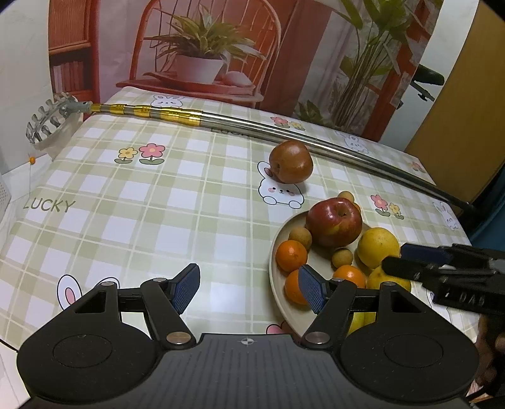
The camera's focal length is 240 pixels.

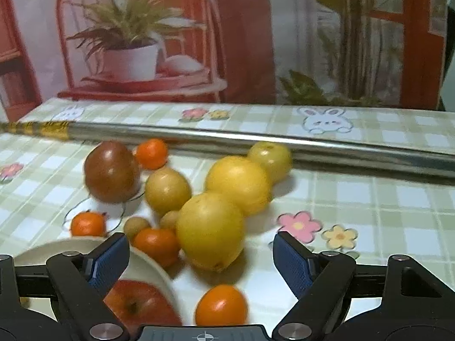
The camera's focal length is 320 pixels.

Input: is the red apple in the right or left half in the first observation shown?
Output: Right.
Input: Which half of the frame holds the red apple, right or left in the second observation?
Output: Left.
